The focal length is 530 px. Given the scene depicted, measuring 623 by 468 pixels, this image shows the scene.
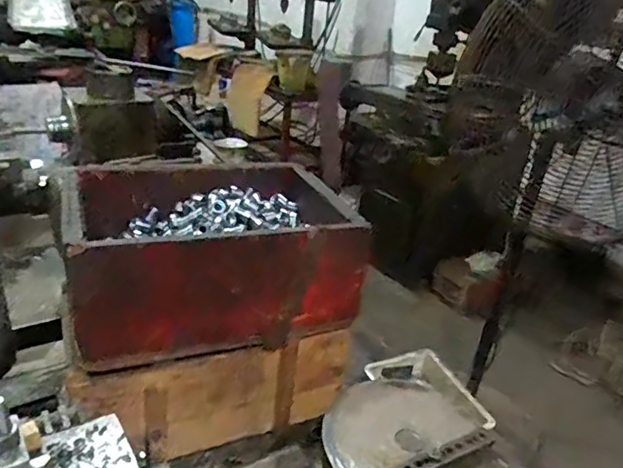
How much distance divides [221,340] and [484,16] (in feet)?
3.501

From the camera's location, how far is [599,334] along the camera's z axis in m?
2.158

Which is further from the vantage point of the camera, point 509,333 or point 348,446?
point 509,333

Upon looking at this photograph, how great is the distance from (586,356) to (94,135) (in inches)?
77.66

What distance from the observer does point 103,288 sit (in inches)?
21.83

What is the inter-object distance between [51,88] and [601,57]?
2339 millimetres

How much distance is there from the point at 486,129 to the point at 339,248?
1738 millimetres

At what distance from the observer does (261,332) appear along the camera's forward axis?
0.663 metres

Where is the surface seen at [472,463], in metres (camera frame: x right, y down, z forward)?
(0.169, 0.241, 0.555)

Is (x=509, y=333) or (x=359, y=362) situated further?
(x=509, y=333)

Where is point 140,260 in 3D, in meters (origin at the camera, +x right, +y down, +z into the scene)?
(-0.180, 0.027, 0.555)

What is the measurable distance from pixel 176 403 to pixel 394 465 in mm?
279

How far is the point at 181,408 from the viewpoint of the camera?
0.667 m

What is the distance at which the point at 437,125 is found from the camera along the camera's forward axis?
225.8 cm

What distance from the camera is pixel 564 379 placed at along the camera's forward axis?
2.113 metres

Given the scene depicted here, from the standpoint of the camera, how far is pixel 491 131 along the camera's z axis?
2186 millimetres

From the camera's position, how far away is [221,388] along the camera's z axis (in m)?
0.681

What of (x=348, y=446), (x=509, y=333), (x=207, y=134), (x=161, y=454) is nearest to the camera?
(x=348, y=446)

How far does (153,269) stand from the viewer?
0.568m

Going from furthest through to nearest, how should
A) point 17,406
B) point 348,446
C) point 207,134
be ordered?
point 207,134, point 17,406, point 348,446

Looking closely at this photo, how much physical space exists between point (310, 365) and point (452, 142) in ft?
5.853

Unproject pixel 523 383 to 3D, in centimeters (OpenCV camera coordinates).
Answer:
(84.6, 59.8, 210.9)
